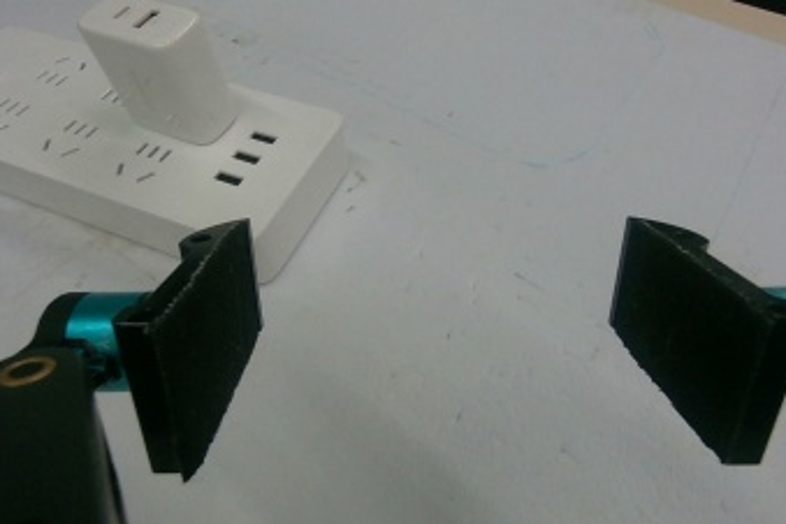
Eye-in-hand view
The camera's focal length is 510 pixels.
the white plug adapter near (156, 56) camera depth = 0.19 m.
